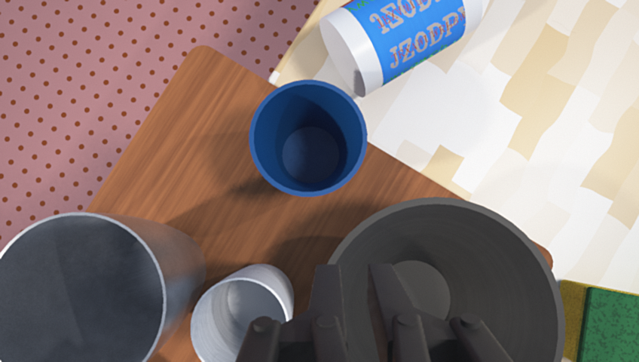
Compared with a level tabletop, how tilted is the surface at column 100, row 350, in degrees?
84°.
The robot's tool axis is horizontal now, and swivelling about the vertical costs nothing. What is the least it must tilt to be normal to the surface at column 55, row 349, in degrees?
3°.
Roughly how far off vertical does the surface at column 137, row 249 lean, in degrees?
90°.
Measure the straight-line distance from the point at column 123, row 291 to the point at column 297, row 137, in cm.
18.1 cm.
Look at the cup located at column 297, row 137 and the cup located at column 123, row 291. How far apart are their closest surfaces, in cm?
6.7 cm.
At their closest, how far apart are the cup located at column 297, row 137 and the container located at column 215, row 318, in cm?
5.5 cm.
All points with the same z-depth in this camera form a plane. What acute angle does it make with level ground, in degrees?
4°.
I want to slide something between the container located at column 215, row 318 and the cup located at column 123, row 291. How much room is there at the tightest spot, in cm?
0.5 cm.
